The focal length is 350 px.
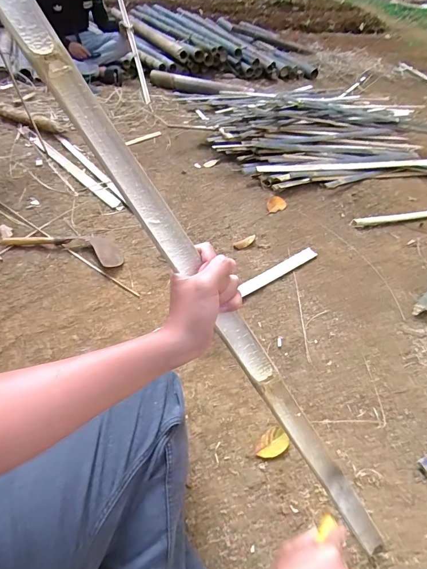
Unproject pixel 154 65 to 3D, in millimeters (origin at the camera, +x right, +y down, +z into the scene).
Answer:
(-421, -1568, 2394)

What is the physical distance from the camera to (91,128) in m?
0.319

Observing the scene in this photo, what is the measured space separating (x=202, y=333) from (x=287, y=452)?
47.9 cm

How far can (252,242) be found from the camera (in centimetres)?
119.3

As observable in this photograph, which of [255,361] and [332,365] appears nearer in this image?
[255,361]

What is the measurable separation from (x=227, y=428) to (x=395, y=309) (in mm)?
599

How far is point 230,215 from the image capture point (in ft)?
4.299

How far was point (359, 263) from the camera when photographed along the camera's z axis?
115.9 centimetres

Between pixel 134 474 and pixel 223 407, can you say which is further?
pixel 223 407

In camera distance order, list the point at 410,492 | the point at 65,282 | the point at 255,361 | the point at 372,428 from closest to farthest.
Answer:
the point at 255,361 → the point at 410,492 → the point at 372,428 → the point at 65,282

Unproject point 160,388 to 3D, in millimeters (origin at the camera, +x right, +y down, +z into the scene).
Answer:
(-83, 160, 553)

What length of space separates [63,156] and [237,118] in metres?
0.868

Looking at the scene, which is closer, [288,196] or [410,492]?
[410,492]

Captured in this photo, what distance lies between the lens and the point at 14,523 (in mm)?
408

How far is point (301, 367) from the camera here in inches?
34.34

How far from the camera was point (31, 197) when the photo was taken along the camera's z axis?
130.4 cm

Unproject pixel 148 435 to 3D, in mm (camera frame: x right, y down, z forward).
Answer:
(-93, 212, 506)

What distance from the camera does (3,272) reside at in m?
1.017

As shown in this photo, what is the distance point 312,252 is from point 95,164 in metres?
0.998

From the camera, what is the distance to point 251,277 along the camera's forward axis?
1.080 metres

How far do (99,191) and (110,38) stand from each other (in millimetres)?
1566

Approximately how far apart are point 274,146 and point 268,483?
132.8 cm

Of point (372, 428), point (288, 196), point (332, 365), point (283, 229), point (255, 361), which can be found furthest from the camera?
point (288, 196)
